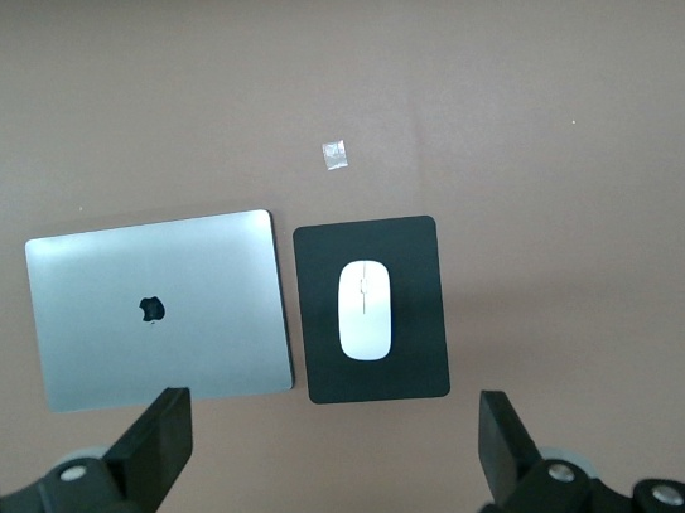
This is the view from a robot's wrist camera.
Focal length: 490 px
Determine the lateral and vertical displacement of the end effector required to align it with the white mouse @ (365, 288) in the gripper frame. Right 7 millimetres, down 48 millimetres.
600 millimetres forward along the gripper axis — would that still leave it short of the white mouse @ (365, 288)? No.
